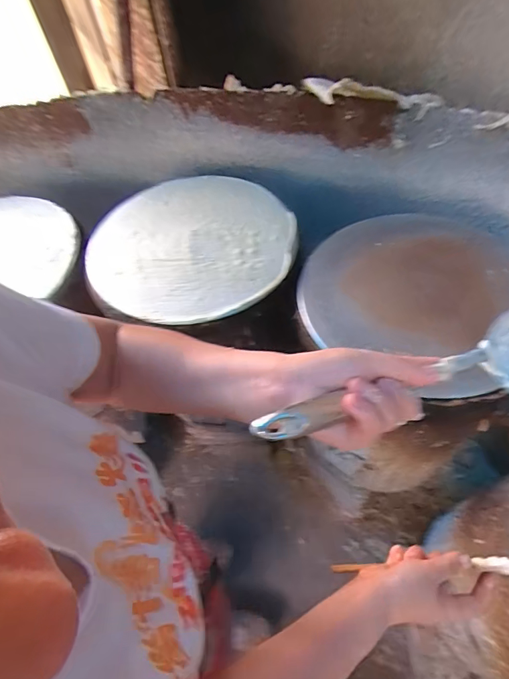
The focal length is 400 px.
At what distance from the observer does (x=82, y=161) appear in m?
1.051

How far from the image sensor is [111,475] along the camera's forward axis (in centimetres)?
31.4

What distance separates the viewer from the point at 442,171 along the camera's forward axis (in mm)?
784

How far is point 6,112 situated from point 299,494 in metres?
1.345

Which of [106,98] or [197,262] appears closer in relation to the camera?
[197,262]

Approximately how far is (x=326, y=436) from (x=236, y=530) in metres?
1.215

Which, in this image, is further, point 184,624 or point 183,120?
point 183,120

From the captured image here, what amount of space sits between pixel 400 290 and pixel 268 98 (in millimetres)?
478

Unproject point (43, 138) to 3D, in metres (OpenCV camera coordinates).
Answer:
(-0.523, -0.500, 1.003)

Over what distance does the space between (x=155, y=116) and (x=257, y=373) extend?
2.779ft

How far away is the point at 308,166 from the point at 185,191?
0.925 ft

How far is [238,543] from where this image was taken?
1.344m

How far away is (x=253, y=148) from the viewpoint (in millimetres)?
908

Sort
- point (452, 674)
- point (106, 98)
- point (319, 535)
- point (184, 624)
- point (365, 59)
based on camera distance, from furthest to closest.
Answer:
point (319, 535)
point (365, 59)
point (106, 98)
point (452, 674)
point (184, 624)

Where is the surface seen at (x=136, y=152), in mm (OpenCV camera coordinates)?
(-298, -471, 1017)

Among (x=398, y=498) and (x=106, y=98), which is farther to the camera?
(x=398, y=498)

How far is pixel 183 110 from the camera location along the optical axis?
0.890 metres

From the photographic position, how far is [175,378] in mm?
358

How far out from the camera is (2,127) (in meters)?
0.994

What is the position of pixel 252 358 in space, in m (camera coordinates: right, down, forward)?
(-0.001, 0.016, 0.332)

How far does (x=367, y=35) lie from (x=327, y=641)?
1.260 m

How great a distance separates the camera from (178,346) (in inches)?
14.23

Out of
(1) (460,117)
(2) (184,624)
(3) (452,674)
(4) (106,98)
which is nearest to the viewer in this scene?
(2) (184,624)
